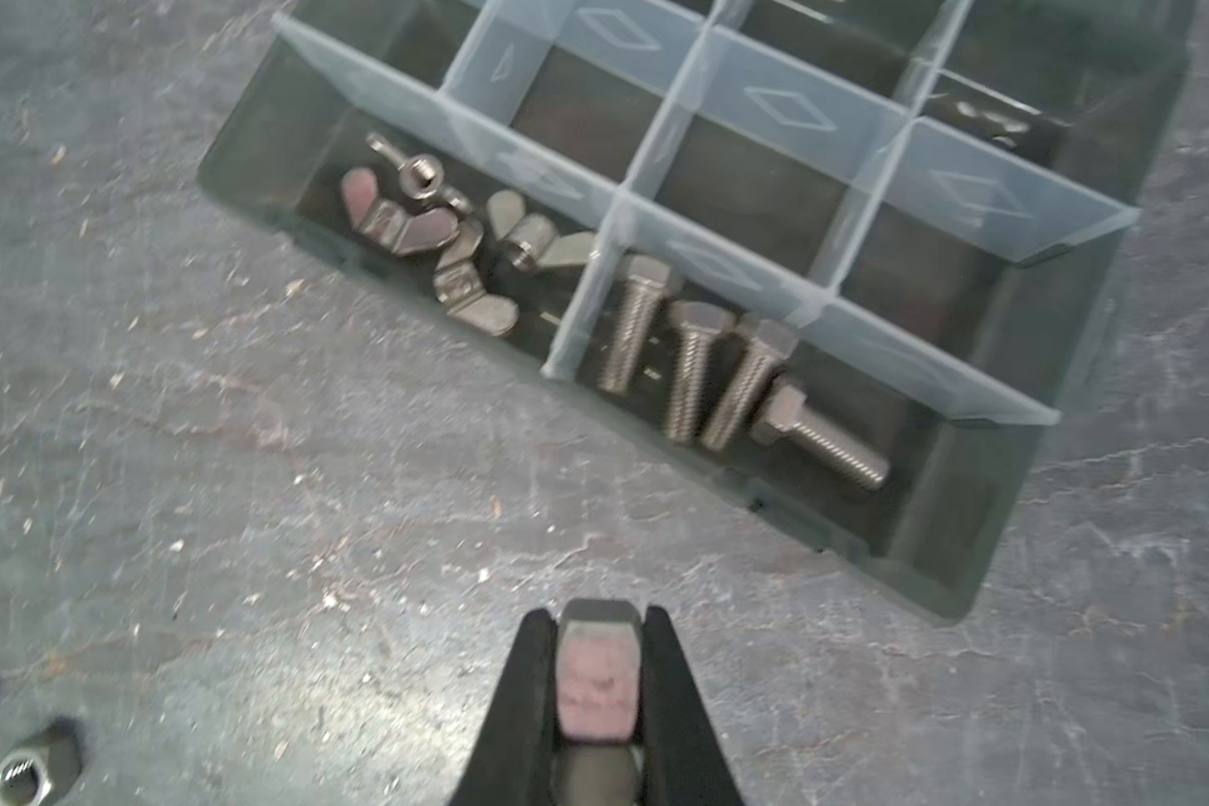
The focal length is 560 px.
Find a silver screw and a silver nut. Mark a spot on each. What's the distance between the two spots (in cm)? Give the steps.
Silver screw: at (649, 275), depth ≈ 21.4 cm
Silver nut: at (35, 774), depth ≈ 22.2 cm
Gap across the image ≈ 30.5 cm
Depth gap = 22.2 - 21.4 = 0.8 cm
Total distance = √(gap across the image² + depth gap²) = √(30.5² + 0.8²) = 30.5 cm
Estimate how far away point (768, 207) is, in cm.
23.7
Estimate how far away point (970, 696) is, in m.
0.205
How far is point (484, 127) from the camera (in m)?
0.194
